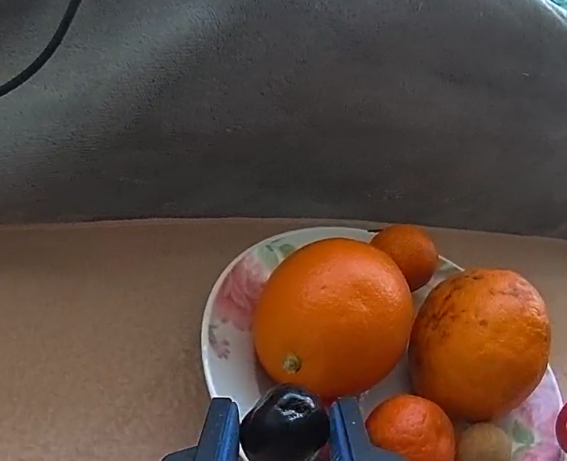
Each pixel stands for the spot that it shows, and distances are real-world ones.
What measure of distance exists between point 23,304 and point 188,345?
8.0cm

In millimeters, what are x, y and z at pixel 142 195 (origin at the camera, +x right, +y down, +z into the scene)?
(-69, -18, 229)

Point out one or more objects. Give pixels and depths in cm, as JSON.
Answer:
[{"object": "dark plum", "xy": [283, 428], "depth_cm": 10.6}]

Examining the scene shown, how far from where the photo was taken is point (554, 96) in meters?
0.27

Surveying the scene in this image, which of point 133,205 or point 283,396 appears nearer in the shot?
point 283,396

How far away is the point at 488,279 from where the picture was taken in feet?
0.65

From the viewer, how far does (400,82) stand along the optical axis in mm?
232

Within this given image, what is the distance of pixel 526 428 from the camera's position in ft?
0.64

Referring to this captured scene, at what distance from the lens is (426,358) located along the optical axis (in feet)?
0.64

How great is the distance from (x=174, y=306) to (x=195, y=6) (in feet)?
0.44

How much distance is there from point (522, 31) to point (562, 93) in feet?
0.21

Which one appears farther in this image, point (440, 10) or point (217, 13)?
point (440, 10)

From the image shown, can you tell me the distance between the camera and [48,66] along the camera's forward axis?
0.18 metres

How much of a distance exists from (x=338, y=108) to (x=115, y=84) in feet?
0.35

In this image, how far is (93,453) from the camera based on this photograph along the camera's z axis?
156 mm

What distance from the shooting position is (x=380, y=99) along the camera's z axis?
9.27 inches

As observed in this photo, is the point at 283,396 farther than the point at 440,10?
No

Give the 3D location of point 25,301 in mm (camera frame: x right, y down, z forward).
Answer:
(-119, 30, 198)
